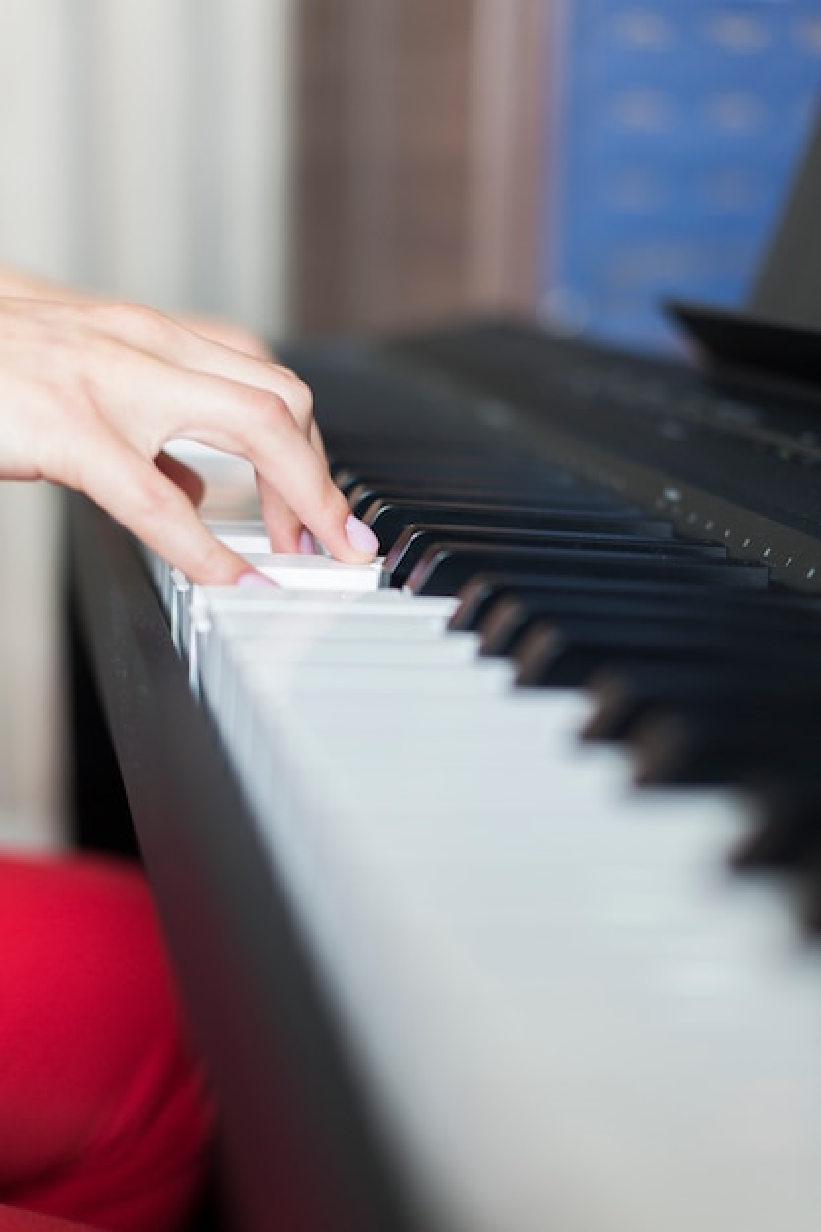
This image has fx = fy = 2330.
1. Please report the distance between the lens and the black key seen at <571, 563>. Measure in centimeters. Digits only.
58.4
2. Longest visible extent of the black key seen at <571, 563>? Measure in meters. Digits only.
0.088
